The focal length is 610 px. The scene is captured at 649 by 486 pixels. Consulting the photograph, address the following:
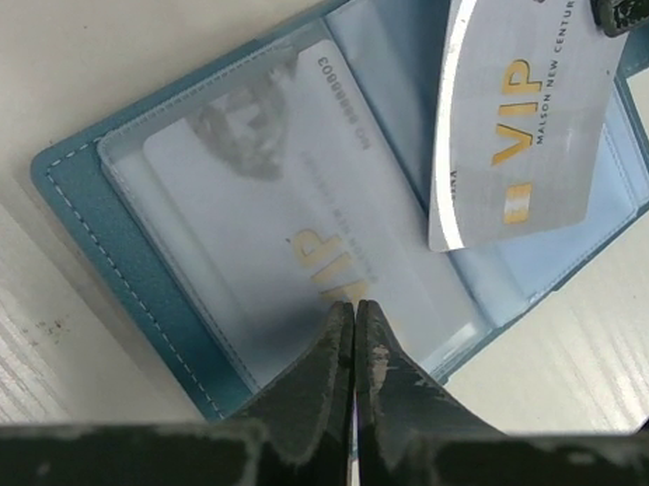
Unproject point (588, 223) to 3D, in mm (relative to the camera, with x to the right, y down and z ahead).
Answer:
(80, -6, 178)

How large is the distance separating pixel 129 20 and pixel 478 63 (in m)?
0.081

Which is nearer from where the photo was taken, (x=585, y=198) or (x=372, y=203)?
(x=372, y=203)

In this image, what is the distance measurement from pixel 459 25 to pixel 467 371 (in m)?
0.095

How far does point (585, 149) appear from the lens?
164mm

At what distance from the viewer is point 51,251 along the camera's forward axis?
0.134m

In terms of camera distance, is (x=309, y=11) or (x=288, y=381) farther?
(x=309, y=11)

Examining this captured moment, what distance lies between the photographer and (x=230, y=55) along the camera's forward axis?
14.0 centimetres

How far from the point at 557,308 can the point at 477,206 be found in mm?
51

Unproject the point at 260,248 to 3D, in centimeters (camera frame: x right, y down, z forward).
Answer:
(-1.5, 0.1, 14.2)

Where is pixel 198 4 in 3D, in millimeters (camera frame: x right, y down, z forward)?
(-29, -55, 142)

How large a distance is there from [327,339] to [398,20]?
85 millimetres

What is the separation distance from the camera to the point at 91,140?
129 mm

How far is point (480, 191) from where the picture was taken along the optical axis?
0.157 m

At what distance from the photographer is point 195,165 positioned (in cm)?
13.5

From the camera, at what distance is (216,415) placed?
0.470 feet

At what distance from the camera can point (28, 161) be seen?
0.432ft

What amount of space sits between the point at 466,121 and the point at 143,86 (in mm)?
77

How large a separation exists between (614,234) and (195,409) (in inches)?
5.37

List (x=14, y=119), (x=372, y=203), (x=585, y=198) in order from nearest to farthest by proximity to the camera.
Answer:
(x=14, y=119), (x=372, y=203), (x=585, y=198)

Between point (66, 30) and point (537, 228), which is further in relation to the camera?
point (537, 228)

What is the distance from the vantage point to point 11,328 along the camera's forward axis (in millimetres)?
132

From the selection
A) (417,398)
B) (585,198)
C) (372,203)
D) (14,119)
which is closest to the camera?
(417,398)
